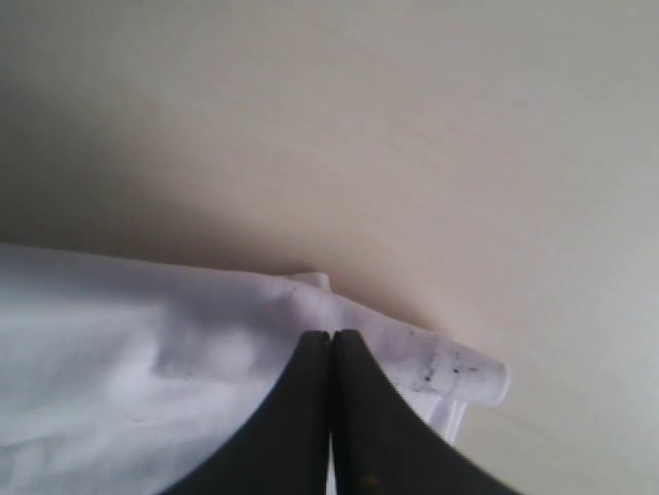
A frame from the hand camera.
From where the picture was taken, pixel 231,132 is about 15.8cm away.
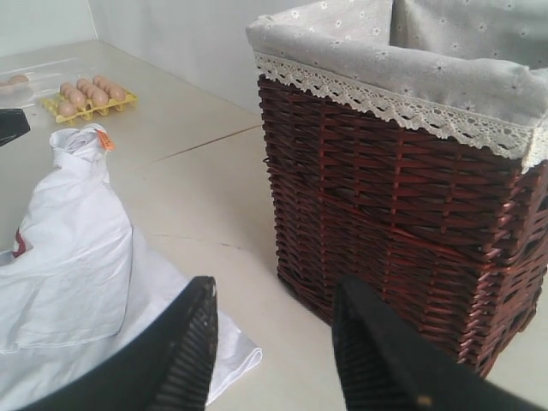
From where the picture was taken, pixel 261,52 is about 43.6cm away.
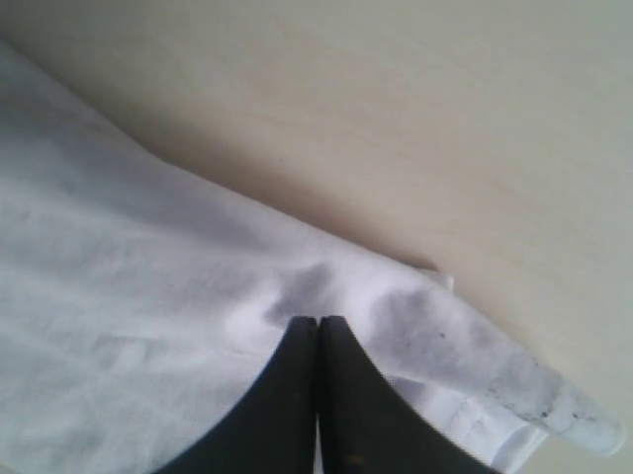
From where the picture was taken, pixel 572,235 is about 15.4cm away.
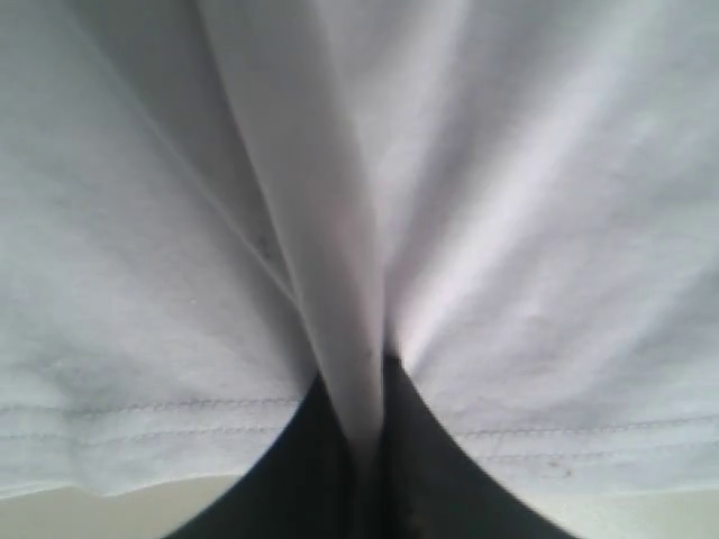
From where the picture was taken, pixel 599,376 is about 13.5cm away.
